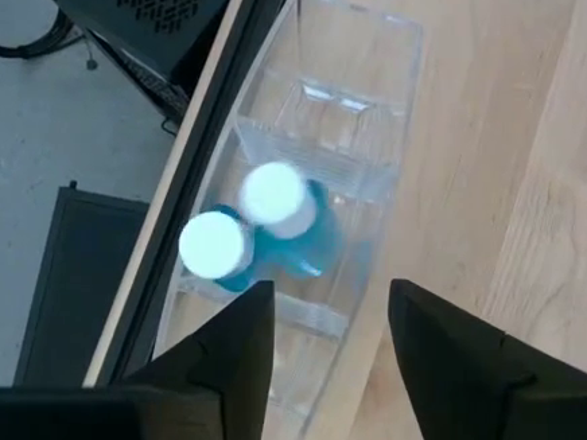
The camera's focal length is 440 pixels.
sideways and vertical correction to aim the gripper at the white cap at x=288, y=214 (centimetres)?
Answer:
1.0 left / 0.7 up
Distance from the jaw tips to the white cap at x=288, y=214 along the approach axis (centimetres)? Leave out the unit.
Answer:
4.1
